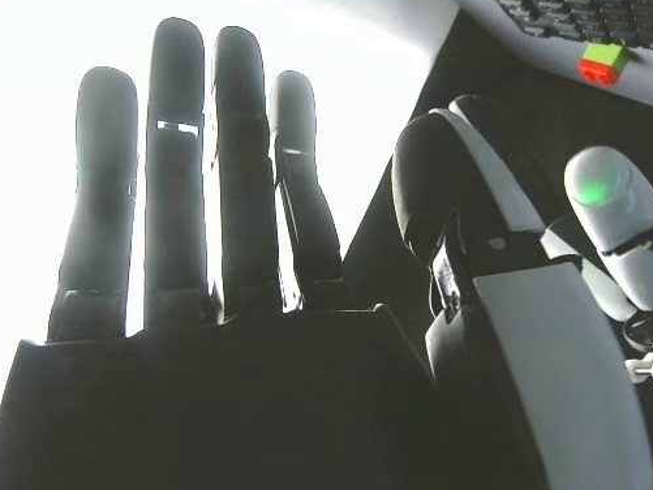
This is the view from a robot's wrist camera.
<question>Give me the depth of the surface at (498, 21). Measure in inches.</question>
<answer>19.4 in</answer>
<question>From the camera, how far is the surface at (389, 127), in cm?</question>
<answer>54.4 cm</answer>
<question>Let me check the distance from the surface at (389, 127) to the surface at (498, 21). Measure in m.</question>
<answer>0.177 m</answer>
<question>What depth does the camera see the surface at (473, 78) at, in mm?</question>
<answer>579 mm</answer>
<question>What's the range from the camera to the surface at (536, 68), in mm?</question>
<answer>604 mm</answer>
